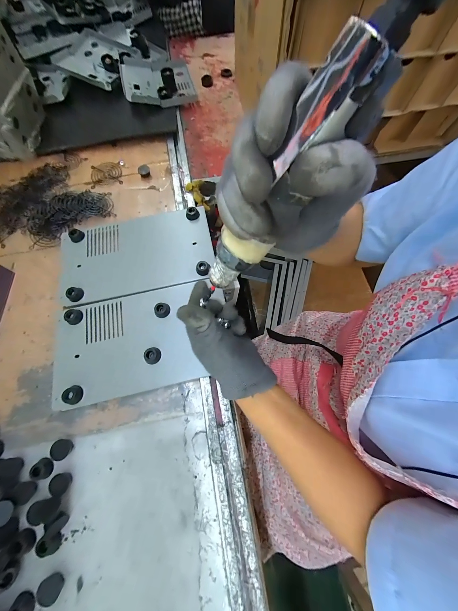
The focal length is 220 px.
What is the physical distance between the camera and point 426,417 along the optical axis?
150 mm

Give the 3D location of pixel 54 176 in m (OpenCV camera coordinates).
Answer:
(-0.367, -0.271, 0.459)

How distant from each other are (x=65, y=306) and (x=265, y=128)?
1.294 feet

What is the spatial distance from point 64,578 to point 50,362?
10.35 inches

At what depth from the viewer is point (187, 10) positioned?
57.3 centimetres

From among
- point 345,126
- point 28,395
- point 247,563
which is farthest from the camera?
point 28,395

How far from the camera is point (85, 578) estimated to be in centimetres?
26.5

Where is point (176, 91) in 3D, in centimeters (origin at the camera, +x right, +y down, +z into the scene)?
(-12.7, -52.0, 52.9)

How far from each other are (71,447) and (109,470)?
0.063 metres

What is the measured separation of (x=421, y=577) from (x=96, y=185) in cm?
67.8

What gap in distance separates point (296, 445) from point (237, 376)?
92mm

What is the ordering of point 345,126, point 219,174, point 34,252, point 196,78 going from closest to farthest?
1. point 345,126
2. point 34,252
3. point 219,174
4. point 196,78

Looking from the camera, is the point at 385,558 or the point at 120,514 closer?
the point at 385,558

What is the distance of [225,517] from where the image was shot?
0.276m

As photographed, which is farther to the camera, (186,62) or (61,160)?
(186,62)

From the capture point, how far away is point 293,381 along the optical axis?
38.8 cm

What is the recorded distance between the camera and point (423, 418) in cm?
15.1

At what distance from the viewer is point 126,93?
491mm

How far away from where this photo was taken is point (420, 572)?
0.154 metres

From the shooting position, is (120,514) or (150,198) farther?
(150,198)

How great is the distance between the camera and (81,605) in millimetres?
256

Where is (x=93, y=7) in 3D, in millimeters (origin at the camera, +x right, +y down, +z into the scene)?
(-357, -783, 573)

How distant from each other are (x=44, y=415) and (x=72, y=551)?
168 mm
